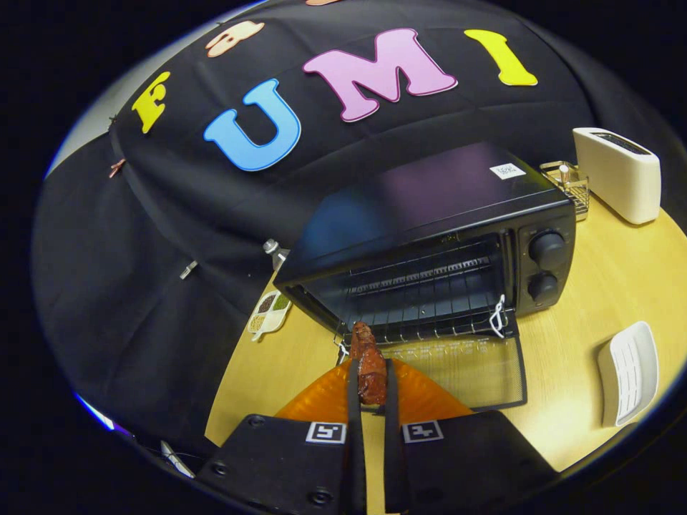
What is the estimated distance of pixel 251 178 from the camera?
721mm

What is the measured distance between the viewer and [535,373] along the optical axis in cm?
17.3

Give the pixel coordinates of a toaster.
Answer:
[618, 174]

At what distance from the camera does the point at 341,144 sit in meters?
0.61

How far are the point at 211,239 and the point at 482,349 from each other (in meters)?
1.02

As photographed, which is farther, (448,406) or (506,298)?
(506,298)

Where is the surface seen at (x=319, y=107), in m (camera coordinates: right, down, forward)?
(-0.083, -0.486, 0.532)

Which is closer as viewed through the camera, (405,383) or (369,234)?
(405,383)

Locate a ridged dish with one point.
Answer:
[629,372]

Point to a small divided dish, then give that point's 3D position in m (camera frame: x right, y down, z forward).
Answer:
(268, 312), at (-0.202, 0.163, 0.587)

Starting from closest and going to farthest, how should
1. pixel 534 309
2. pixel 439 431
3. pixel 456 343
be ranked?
pixel 439 431, pixel 534 309, pixel 456 343

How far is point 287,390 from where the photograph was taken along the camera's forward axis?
0.37m

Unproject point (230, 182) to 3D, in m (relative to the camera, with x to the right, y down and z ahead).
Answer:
(-0.413, -0.308, 0.735)

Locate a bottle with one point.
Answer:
[274,252]

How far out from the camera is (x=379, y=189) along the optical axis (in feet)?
1.08

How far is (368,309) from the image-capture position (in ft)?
1.26

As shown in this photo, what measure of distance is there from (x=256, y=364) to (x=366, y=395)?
49.0cm

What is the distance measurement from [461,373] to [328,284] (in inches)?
9.33

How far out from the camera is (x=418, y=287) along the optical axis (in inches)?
13.91

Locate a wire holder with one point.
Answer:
[572, 184]

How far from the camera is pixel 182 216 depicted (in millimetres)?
830

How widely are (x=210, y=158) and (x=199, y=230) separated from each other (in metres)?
0.36
